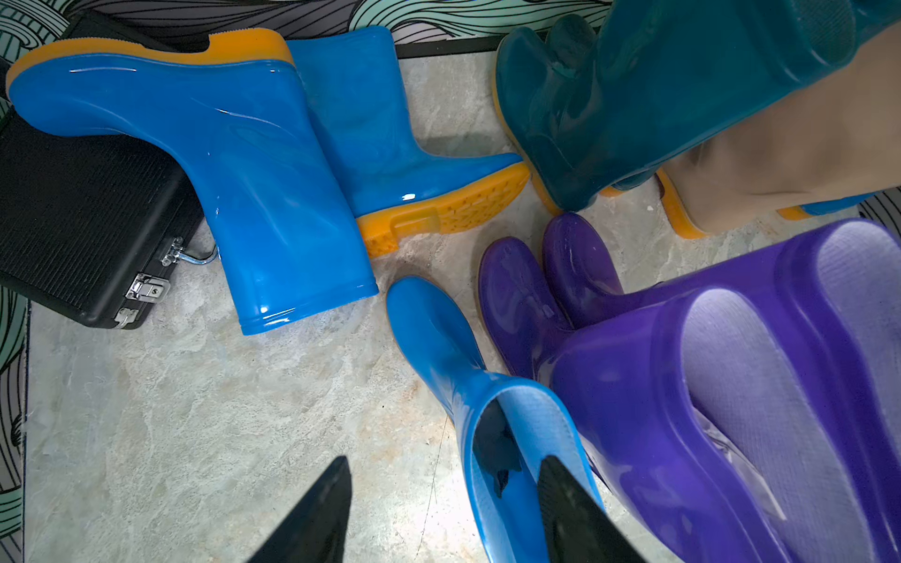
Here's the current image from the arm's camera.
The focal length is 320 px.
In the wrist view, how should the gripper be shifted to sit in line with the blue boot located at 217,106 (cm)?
22.5 cm to the left and 9.7 cm up
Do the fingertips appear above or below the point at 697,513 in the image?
above
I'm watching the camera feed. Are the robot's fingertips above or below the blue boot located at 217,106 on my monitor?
below
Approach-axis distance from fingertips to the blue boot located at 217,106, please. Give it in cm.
29.3 cm
